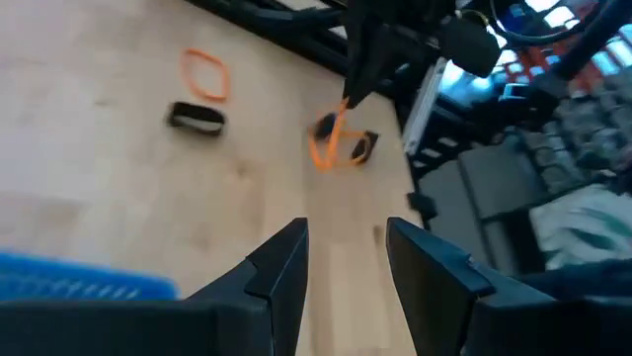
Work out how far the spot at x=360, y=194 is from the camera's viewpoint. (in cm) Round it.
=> 40
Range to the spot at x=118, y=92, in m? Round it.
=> 0.28
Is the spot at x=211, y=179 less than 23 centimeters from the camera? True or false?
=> false
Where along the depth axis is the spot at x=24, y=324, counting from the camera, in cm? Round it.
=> 4
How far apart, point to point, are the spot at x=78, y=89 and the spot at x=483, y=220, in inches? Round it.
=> 85
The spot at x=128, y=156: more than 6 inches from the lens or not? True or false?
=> true
